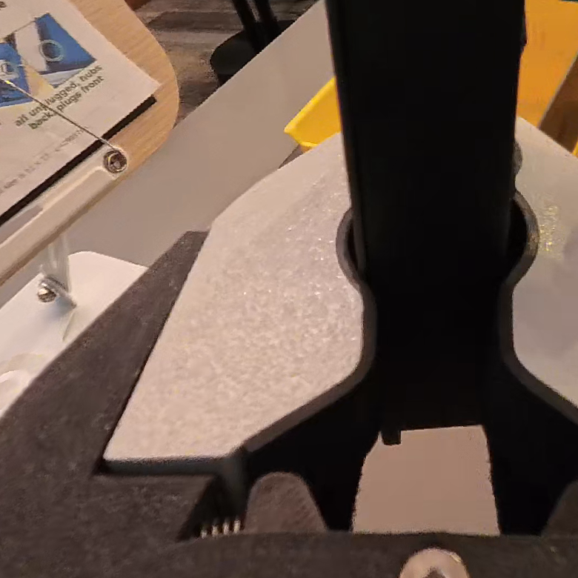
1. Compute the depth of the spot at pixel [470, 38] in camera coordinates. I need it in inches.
2.2 in
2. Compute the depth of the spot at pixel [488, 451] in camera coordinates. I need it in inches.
12.1 in
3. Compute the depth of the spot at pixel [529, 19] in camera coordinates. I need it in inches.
16.2 in
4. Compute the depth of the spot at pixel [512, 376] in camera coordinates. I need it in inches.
2.8 in
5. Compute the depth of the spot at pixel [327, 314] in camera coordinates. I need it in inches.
3.3 in
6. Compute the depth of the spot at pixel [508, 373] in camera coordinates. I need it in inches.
2.8 in
